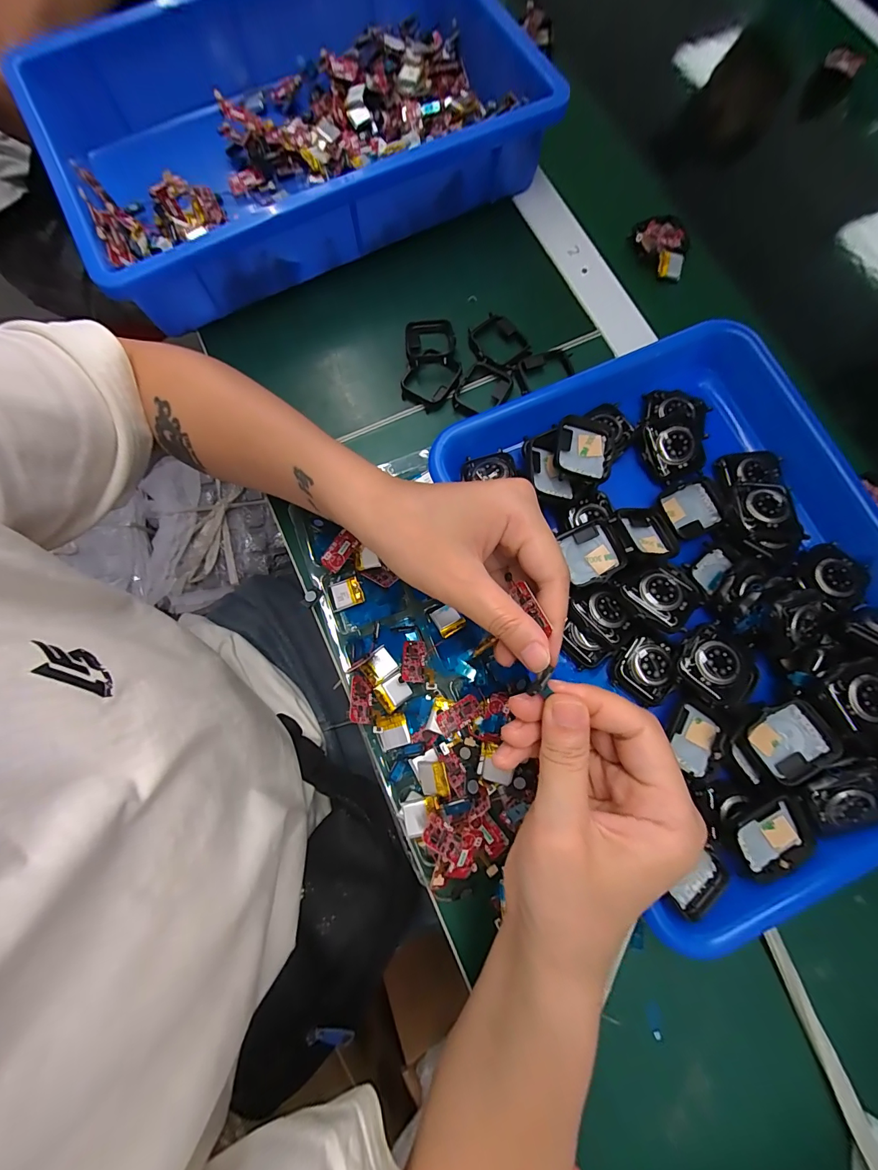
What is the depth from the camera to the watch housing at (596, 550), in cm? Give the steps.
Edge pixels: (585, 524), (602, 580)
True span across the line of sight ≈ 3.7 cm
Span in the image = √((602 − 585)² + (580 − 524)²) = 59 px
Focal length ≈ 400 px
Distance from the camera = focal length × true span / span in the image = 400 × 3.7 / 59 = 25.1 cm
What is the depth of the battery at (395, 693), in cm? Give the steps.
Edge pixels: (381, 705), (408, 684)
True span across the line of sight ≈ 2.2 cm
Span in the image = √((408 − 381)² + (705 − 684)²) = 34 px
Distance from the camera = focal length × true span / span in the image = 400 × 2.2 / 34 = 25.9 cm
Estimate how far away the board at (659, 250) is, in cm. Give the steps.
Edge pixels: (660, 217), (660, 281)
True span across the line of sight ≈ 5.3 cm
Span in the image = 281 − 217 = 64 px
Distance from the camera = focal length × true span / span in the image = 400 × 5.3 / 64 = 33.1 cm
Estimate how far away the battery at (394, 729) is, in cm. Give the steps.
Edge pixels: (386, 715), (397, 749)
True span across the line of sight ≈ 2.3 cm
Span in the image = √((397 − 386)² + (749 − 715)²) = 36 px
Distance from the camera = focal length × true span / span in the image = 400 × 2.3 / 36 = 25.6 cm
